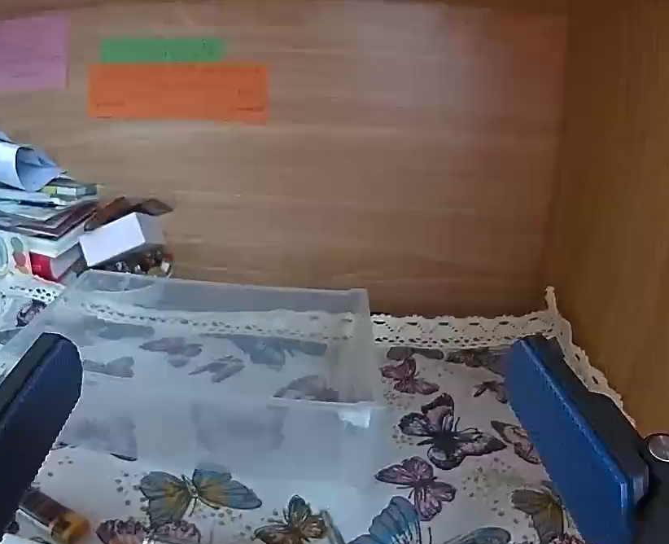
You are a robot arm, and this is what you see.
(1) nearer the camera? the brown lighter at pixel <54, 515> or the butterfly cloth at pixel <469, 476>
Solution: The brown lighter, I think.
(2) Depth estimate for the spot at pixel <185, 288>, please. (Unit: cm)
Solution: I'd estimate 43.1cm.
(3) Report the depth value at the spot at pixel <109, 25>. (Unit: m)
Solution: The spot at pixel <109, 25> sits about 0.451m away.
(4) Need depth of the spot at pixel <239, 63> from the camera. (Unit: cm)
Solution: The depth is 47.1cm.
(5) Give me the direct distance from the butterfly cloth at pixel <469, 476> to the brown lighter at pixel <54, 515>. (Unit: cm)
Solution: About 27.0cm apart.
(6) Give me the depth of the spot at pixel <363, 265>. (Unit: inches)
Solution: It's roughly 21.8in from the lens.
